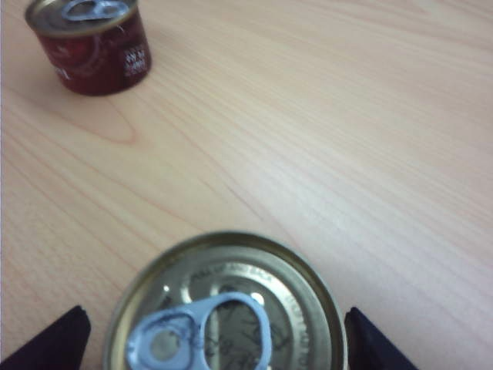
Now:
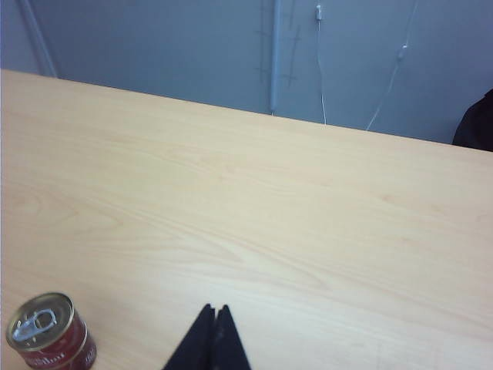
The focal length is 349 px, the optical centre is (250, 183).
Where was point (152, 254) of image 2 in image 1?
out of view
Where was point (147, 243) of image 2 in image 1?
out of view
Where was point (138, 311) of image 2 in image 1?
[229, 34]
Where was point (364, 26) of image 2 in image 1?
out of view
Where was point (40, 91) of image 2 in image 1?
out of view
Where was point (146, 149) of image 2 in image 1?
out of view
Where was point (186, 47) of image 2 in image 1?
out of view
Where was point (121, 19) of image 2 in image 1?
out of view
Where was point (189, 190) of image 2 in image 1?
out of view
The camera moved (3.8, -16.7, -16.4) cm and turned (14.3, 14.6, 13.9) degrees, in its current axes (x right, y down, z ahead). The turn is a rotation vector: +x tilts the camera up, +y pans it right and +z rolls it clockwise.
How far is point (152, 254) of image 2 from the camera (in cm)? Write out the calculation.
Match in image 1: out of view, so can't triangulate
Estimated depth ≈ 45.1 cm
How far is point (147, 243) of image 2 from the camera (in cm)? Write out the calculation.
Match in image 1: out of view, so can't triangulate
Estimated depth ≈ 46.6 cm
